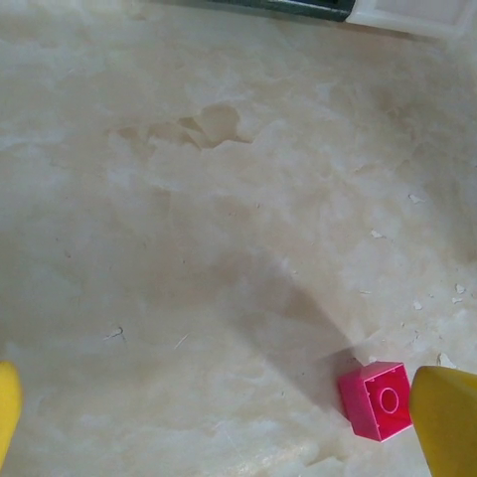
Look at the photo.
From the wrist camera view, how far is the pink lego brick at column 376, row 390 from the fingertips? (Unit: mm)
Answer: 150mm.
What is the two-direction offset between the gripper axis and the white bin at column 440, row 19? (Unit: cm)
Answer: Right by 16.8cm, then up by 9.5cm.
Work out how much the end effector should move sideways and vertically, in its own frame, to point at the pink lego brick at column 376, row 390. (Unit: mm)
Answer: Right by 86mm, then down by 90mm.
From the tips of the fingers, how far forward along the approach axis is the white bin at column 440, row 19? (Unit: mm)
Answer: 264mm.
